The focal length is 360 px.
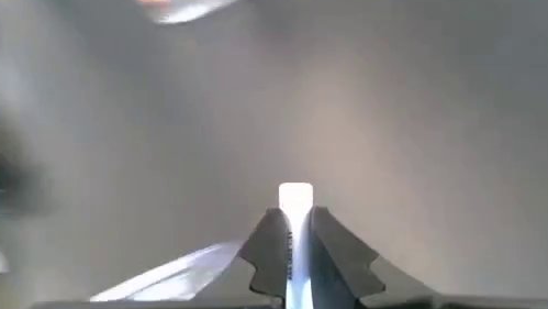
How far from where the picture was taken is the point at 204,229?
1.013 ft

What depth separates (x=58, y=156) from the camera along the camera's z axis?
34.2 cm

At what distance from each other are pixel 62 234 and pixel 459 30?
1.354 feet

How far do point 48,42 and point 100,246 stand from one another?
231mm

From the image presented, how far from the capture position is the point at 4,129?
0.357m

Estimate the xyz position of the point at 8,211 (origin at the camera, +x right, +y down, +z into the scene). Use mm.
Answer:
(-259, 56, 334)

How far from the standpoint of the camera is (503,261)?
27.7 centimetres

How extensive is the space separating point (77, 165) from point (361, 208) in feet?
0.885

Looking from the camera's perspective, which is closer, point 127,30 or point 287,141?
point 287,141

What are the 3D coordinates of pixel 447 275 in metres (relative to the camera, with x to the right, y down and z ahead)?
(0.137, 0.095, 0.279)

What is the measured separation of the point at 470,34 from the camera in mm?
325

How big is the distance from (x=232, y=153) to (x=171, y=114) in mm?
72

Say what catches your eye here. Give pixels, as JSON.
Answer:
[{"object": "silvery-white battery", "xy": [295, 231]}]

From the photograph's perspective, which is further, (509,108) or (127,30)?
(127,30)

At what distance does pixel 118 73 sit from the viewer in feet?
1.172

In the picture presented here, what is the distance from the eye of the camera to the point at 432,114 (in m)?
0.312

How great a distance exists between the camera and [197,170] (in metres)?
0.322
